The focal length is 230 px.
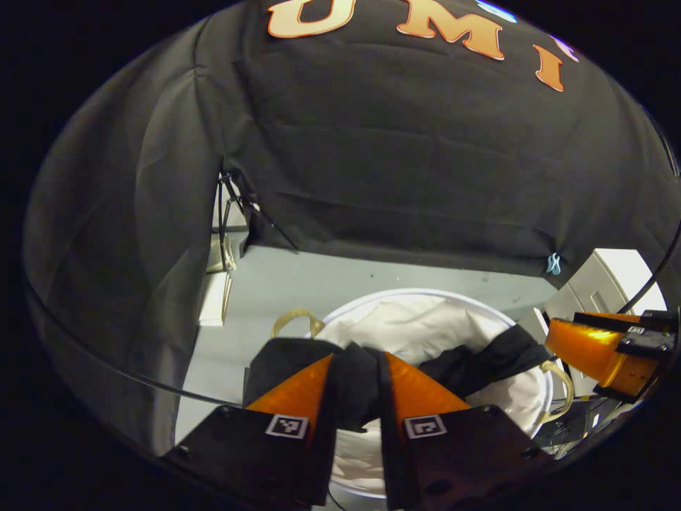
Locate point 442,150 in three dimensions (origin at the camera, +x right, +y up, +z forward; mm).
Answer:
(317, 384, 601)

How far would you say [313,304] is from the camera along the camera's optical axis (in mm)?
901

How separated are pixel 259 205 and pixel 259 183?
119 mm

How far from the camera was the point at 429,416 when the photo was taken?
0.194 feet

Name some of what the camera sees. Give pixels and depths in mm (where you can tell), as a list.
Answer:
- black garment (474,362)
- grey floor (332,277): 1010 mm
- round white hamper (417,293)
- white fitting (216,298): 831 mm

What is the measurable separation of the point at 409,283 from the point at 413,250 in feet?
0.604

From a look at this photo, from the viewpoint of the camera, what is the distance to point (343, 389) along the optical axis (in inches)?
4.10

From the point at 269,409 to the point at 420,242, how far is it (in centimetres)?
103.9

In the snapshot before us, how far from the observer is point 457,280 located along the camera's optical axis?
1007 millimetres

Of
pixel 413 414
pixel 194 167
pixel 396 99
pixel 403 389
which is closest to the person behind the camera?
pixel 413 414

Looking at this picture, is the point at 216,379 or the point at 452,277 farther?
the point at 452,277

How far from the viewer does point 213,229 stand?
0.845m

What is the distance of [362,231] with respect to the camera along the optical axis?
1007mm

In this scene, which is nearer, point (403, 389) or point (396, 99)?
point (403, 389)

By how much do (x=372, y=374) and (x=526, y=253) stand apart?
1.066m

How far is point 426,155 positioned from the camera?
63.1cm

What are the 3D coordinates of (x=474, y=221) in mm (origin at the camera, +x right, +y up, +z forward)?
(555, 163, 815)

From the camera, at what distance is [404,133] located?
0.578 meters
